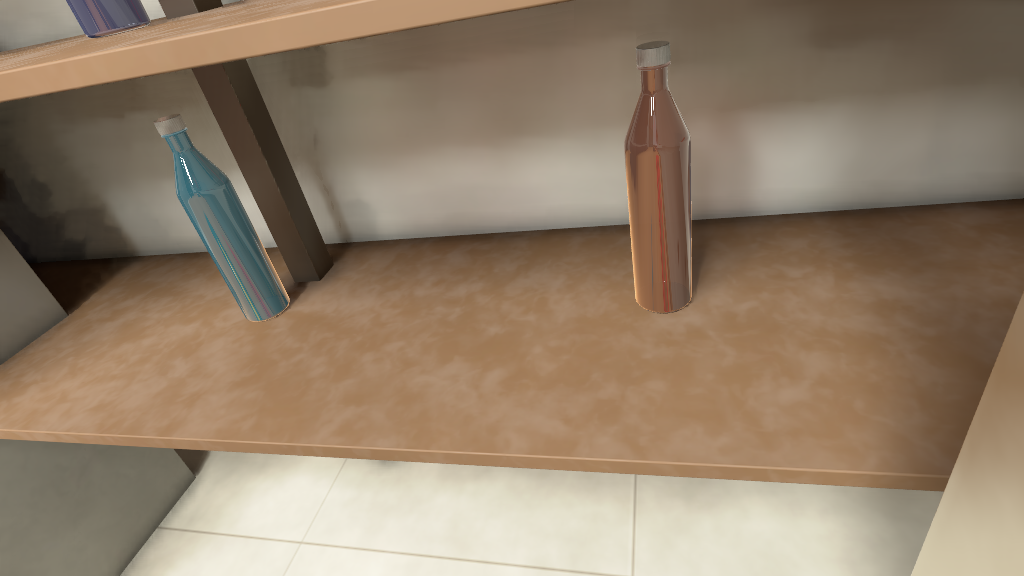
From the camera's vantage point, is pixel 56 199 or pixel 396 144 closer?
pixel 396 144

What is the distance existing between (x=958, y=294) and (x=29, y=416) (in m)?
1.148

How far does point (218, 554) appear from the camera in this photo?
103.2cm

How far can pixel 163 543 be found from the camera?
1.076 metres

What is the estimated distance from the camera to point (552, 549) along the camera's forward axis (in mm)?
919

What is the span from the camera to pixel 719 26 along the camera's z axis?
68.0cm

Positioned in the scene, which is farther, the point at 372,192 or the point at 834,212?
the point at 372,192

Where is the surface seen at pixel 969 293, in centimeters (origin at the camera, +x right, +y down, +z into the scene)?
(49.6, 0.6, 59.6)

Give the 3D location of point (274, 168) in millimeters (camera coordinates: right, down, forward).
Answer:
(-345, -174, 798)

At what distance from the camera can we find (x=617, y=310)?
2.250 ft

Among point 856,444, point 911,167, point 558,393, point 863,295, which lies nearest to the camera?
point 856,444

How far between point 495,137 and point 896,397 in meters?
0.592

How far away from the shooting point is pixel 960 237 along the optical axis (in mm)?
679

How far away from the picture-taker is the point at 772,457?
47.6cm

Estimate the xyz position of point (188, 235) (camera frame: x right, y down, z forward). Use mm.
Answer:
(-628, -102, 1067)

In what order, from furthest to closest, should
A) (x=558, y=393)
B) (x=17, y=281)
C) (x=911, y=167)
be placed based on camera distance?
1. (x=17, y=281)
2. (x=911, y=167)
3. (x=558, y=393)

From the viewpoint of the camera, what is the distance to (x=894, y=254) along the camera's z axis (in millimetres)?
676

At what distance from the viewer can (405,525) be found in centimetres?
100.9

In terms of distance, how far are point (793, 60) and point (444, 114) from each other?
47.2 centimetres

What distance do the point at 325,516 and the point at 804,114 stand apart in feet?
3.457

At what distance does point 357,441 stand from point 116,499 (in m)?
0.768

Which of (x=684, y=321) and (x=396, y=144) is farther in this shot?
(x=396, y=144)

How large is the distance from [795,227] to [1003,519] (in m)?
0.633
